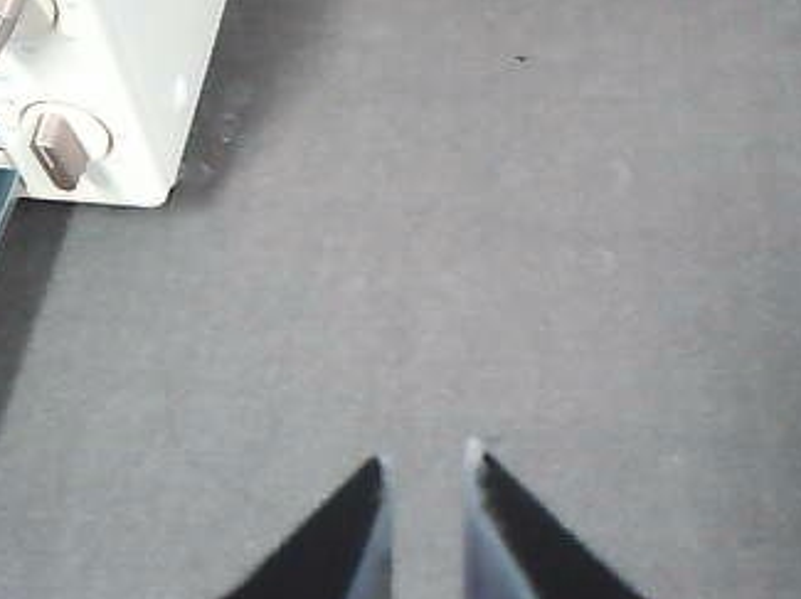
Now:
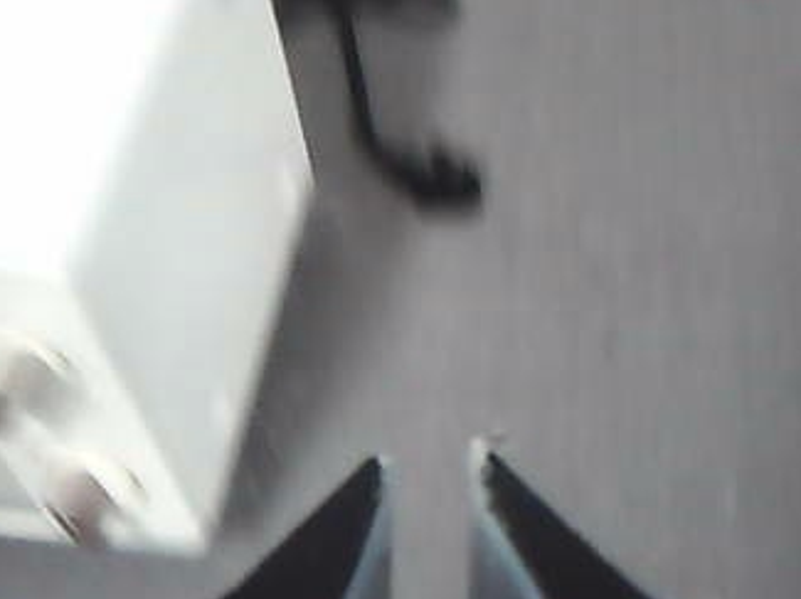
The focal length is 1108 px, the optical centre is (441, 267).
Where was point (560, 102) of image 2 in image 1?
out of view
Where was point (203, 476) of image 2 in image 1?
[167, 146]
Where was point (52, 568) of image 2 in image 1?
[33, 238]
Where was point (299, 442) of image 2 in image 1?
[248, 138]
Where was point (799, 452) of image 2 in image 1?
[681, 140]
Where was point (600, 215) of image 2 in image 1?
out of view
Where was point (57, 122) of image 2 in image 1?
out of view
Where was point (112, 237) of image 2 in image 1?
out of view
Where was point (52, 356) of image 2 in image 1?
out of view
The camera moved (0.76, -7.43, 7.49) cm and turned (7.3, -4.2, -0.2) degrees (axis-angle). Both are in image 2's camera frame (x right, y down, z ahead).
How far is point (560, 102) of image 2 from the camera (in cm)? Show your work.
In image 1: out of view, so can't triangulate
Depth by eye ≈ 64.4 cm
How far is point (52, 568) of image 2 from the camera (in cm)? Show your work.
In image 1: (33, 238)
Lens distortion: small
With the camera's turn undone = (33, 238) rotated by (-7.3, 4.2, 0.2) degrees = (121, 377)
Shift in y = 377 - 568 = -191 px
Pixels from centre = 377 - 267 = 110 px
Depth = (focal length · move down - pixels from centre · move ahead) / shift = (1108 · (-7.43) - 110 · 7.49) / (-191) = (-8232.44 - 823.9) / (-191) = -9056.34 / (-191) = 47.4 cm
